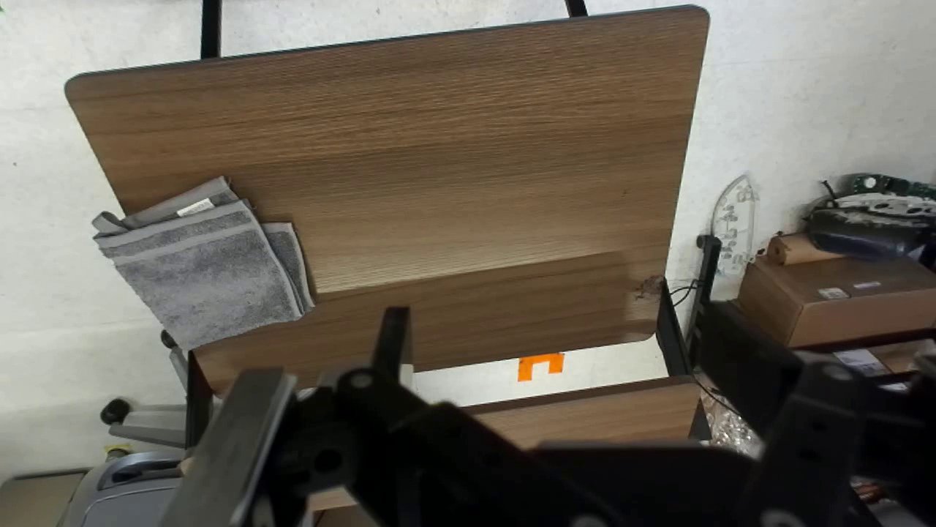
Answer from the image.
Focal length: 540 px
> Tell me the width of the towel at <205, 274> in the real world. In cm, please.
18.3 centimeters.
